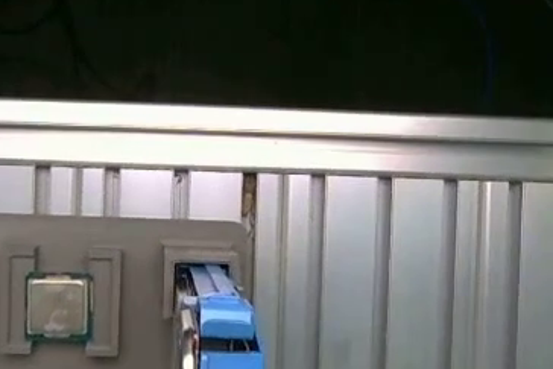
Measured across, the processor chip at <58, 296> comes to 34 millimeters.
